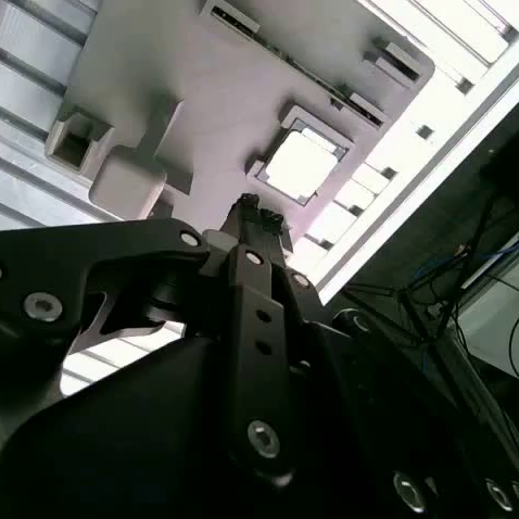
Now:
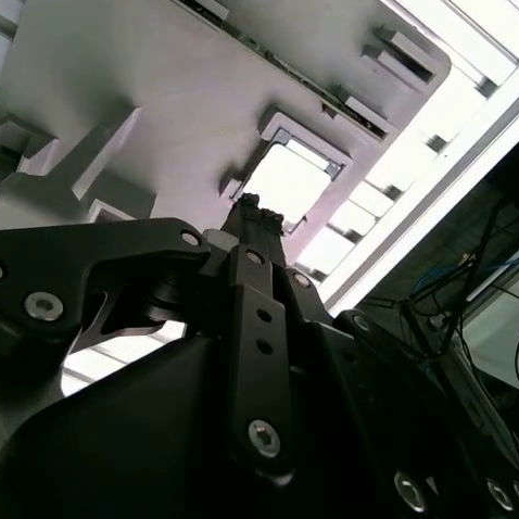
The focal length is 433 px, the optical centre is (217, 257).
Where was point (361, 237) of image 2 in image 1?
[361, 211]
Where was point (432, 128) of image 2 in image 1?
[421, 119]
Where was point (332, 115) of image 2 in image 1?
[339, 108]
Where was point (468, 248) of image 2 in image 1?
[464, 239]
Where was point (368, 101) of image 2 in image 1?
[368, 96]
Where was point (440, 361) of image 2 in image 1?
[436, 345]
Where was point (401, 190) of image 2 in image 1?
[395, 171]
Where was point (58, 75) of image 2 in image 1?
[117, 75]
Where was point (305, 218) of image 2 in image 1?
[316, 194]
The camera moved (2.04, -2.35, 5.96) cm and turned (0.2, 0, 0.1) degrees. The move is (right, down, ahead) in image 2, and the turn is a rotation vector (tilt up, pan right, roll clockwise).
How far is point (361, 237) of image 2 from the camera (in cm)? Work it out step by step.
Match in image 1: (361, 211)
Lens distortion: small
With the camera's turn undone = (361, 211) rotated by (-0.2, 0, -0.1) degrees = (361, 212)
Parallax in y = 212 - 237 = -25 px
Pixels from centre = 212 - 257 = -45 px
Depth = (focal length * move down - pixels from centre * move ahead) / parallax = (433 * (-2.35) - (-45) * 5.96) / (-25) = (-1017.55 - (-268.2)) / (-25) = -749.35 / (-25) = 30.0 cm
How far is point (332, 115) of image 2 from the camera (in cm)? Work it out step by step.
Match in image 1: (339, 108)
Lens distortion: small
With the camera's turn undone = (339, 108) rotated by (-0.2, 0, -0.1) degrees = (339, 109)
Parallax in x = 339 - 332 = 7 px, too small to triangulate
Depth ≈ 23.7 cm
